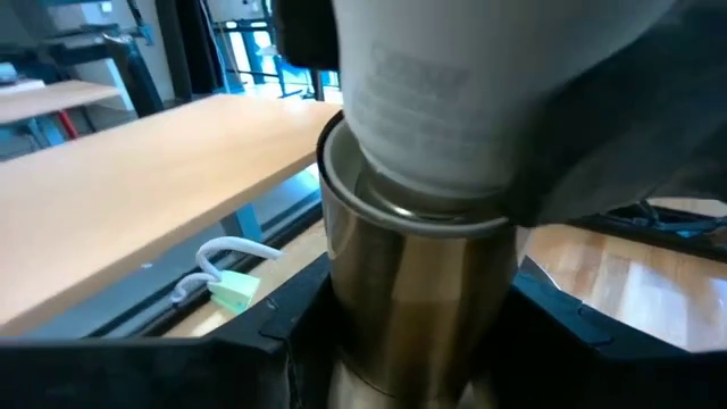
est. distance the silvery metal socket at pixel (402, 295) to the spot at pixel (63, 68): 121 inches.
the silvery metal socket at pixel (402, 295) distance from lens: 3 inches.
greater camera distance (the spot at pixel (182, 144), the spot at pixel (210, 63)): The spot at pixel (210, 63).
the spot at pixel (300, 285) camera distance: 3 inches.
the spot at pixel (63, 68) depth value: 90 inches.
